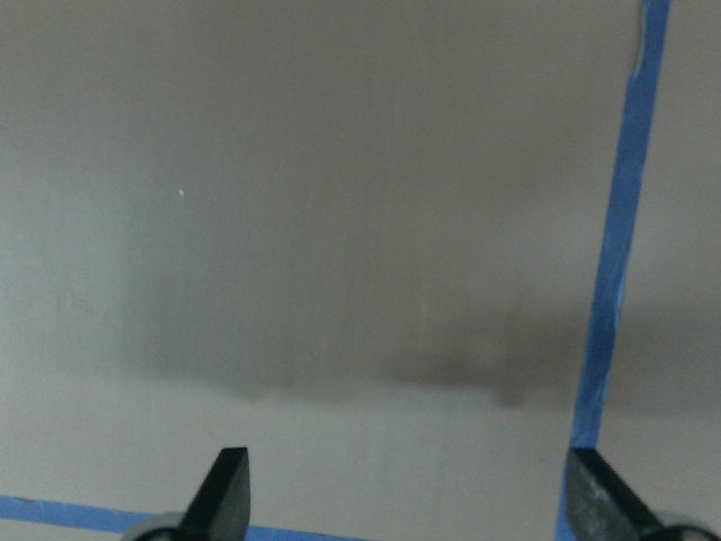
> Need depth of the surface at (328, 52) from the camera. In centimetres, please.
roughly 18 centimetres
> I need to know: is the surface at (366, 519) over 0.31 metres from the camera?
nope
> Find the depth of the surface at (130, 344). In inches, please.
roughly 8 inches
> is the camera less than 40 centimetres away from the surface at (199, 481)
yep
